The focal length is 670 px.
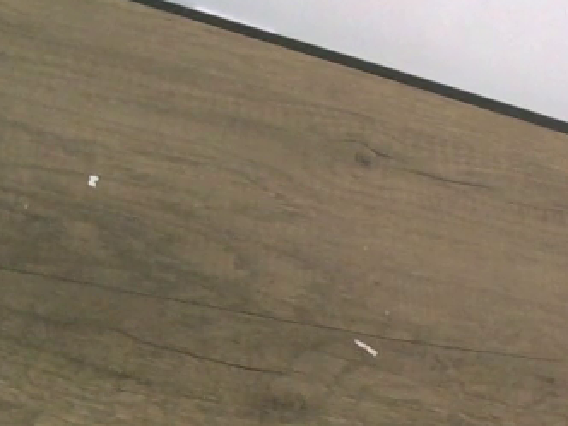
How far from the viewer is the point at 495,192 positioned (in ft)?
1.589

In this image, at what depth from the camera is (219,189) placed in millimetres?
420

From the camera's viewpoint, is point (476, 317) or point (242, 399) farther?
point (476, 317)

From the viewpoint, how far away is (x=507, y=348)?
1.324 ft

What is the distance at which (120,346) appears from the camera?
34.6cm

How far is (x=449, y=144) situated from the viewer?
1.646 feet

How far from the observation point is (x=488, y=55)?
541 mm

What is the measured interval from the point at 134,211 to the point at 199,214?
0.120 feet

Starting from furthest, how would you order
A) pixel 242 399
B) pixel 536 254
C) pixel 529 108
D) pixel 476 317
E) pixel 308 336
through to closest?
1. pixel 529 108
2. pixel 536 254
3. pixel 476 317
4. pixel 308 336
5. pixel 242 399

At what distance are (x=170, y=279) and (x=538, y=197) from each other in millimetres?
284

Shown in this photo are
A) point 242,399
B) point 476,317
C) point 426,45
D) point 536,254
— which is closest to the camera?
point 242,399

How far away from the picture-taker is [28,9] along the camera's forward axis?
468mm

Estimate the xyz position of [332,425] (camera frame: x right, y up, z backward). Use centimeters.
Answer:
(2.6, -11.1, -34.7)

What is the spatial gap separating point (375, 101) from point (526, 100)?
6.22 inches

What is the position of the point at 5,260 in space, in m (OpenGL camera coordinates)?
(-0.139, -0.025, -0.359)

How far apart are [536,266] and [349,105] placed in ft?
0.584

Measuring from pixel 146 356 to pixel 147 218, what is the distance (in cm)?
8.5

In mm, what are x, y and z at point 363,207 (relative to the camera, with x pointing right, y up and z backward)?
(53, 3, -442)

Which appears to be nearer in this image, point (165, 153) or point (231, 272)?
point (231, 272)

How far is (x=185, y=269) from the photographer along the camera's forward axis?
1.251 feet

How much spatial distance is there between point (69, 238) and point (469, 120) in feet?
1.028

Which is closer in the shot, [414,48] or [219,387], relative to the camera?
[219,387]

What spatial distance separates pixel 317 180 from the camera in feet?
1.463
